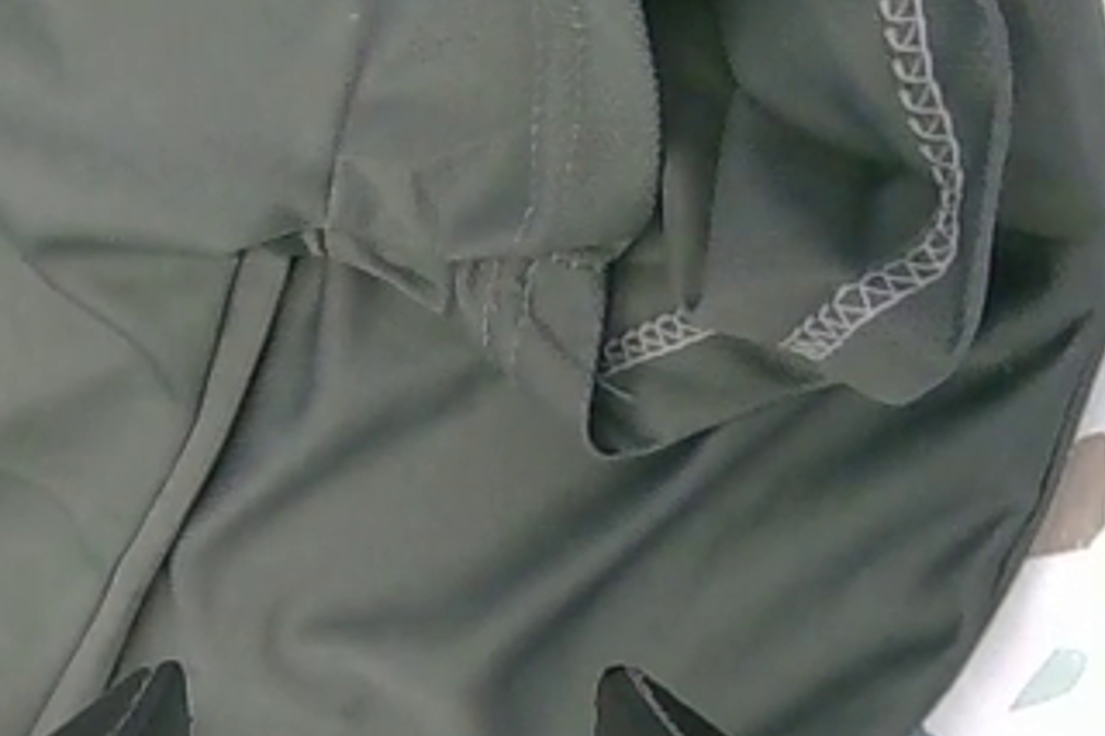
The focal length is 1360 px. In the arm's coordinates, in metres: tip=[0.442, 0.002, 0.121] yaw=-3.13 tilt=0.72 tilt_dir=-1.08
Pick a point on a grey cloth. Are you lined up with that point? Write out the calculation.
Grey cloth: at (391, 302)
Where the gripper would land if lowered straight down: (619, 496)
Error right in the picture ≈ -0.044 m
Error up in the picture ≈ 0.034 m
Picture right, in the arm's axes = (cos(yaw), sin(yaw)) = (cos(-3.13), sin(-3.13)) = (-1.000, -0.012)
Picture up, in the arm's axes = (-sin(yaw), cos(yaw)) = (0.012, -1.000)
Move = error right * picture right + error up * picture up = -0.044 * (-1.000, -0.012) + 0.034 * (0.012, -1.000) = (0.044, -0.033) m
New position = tip + move = (0.442, 0.002) + (0.044, -0.033) = (0.486, -0.031) m
Length of the move = sqrt(0.044^2 + (-0.033)^2) = 0.055 m
Lined up (within 0.02 m)? 0.055 >= 0.02, so no
